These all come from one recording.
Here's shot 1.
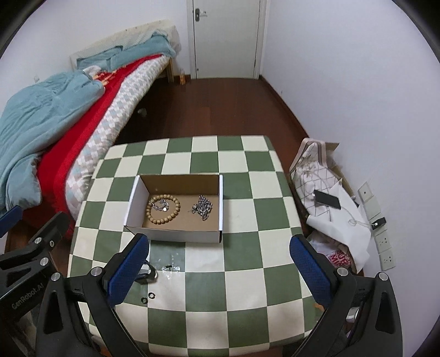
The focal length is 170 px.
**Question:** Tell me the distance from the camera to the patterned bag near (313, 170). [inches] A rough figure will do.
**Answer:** 30 in

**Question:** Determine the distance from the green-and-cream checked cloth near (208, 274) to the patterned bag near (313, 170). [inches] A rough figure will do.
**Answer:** 28 in

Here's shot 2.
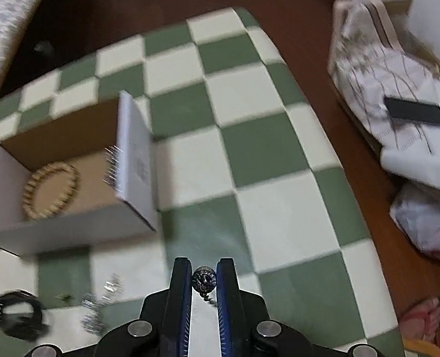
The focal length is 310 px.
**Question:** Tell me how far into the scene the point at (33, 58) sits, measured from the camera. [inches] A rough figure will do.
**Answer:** 53 in

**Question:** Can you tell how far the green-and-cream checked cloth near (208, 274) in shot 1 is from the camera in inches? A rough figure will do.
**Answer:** 11 in

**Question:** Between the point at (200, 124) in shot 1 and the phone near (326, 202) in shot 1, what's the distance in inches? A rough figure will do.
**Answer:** 42 in

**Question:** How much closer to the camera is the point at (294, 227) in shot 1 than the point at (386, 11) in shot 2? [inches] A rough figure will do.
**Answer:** 10 in

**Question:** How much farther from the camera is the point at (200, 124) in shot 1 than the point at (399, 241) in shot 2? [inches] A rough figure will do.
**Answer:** 25 in

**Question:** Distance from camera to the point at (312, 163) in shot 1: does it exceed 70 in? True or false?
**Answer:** False

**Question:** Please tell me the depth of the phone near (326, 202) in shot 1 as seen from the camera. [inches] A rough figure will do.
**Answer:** 25 in

